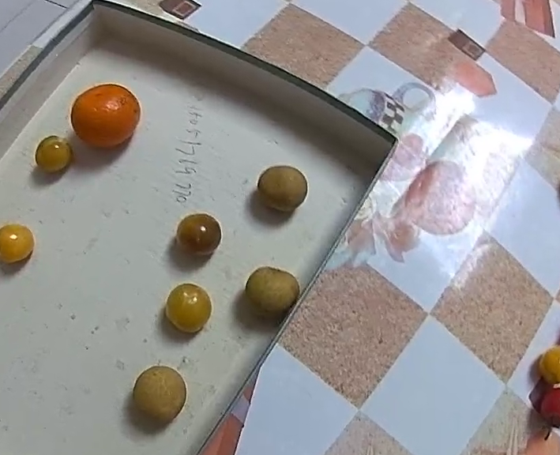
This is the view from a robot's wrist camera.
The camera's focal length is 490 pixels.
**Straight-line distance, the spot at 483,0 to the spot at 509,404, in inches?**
About 12.1 inches

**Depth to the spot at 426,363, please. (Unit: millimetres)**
About 249 millimetres

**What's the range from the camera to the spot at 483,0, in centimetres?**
About 34.6 centimetres

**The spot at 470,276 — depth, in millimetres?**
About 267 millimetres

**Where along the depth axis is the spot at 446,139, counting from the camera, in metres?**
About 0.296 metres

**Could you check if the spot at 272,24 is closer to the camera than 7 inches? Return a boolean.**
False

